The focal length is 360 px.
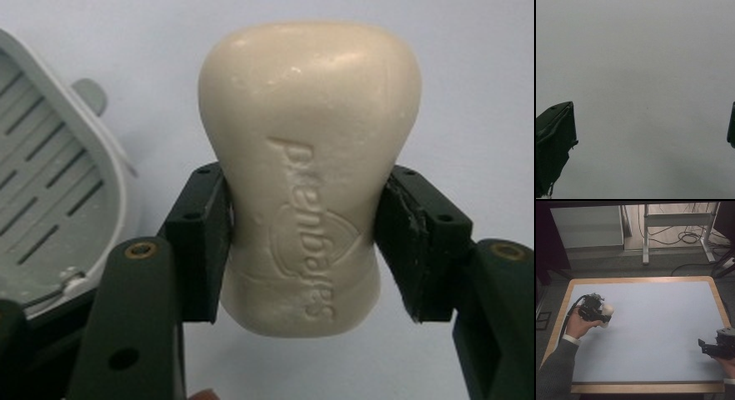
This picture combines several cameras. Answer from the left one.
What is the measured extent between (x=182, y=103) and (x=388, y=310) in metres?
0.16

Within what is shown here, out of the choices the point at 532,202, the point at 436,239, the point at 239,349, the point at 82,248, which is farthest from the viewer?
the point at 532,202

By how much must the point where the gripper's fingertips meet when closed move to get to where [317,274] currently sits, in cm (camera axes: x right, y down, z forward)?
(0.4, 2.4, -1.4)

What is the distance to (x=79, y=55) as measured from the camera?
0.21 meters

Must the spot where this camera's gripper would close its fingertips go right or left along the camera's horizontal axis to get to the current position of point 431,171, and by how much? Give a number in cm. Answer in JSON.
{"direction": "right", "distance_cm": 8.4}

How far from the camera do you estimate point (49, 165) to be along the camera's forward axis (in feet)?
0.53

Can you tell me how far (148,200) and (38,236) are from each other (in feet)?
0.17

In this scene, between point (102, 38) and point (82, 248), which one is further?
point (102, 38)

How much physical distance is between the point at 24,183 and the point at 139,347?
0.14 meters

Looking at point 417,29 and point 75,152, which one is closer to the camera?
point 75,152

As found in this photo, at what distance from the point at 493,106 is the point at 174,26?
19.8 cm

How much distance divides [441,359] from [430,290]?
12.9cm

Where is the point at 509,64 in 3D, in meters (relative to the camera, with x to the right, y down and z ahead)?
(0.151, -0.084, 0.217)

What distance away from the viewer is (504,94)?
0.21 m

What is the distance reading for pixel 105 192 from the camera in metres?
0.16

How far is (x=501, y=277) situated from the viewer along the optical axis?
64mm

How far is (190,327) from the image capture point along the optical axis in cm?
18.0

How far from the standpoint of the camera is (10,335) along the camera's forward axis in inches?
2.24

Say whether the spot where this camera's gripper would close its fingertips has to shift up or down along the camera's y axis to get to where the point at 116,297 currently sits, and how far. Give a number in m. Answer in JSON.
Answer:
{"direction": "down", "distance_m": 0.021}

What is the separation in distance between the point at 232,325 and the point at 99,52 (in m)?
0.17

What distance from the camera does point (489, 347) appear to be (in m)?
0.07

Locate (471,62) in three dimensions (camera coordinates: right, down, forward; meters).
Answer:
(0.126, -0.085, 0.217)

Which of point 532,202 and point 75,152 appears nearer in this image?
point 75,152

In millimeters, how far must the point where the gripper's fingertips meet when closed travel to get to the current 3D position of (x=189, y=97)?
127

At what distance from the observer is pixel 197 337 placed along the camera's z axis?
0.18 meters

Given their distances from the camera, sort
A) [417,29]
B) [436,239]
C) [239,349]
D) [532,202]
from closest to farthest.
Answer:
[436,239], [239,349], [532,202], [417,29]

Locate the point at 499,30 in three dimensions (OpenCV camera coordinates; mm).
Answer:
(147, -107, 222)
